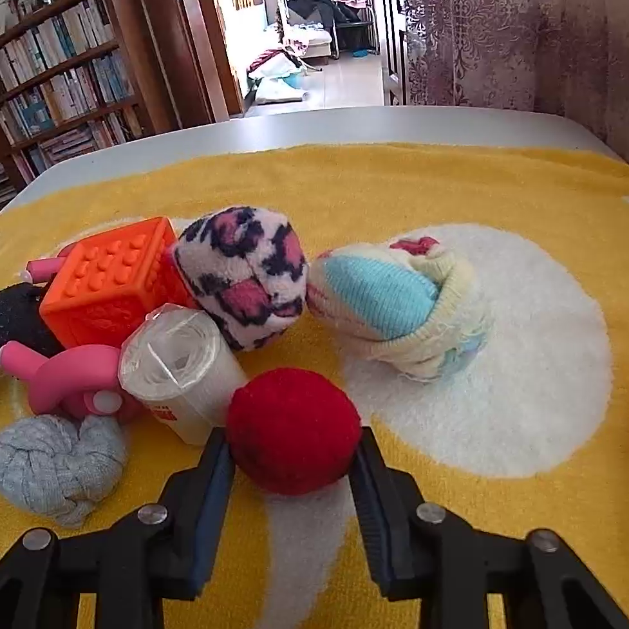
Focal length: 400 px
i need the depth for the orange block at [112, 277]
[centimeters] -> approx. 15.2 cm
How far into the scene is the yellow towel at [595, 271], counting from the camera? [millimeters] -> approx. 172 mm
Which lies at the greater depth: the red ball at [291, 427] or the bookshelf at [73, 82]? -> the bookshelf
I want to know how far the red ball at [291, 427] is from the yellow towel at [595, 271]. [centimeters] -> approx. 19.6 cm
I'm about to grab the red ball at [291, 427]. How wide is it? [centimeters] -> approx. 3.8 cm
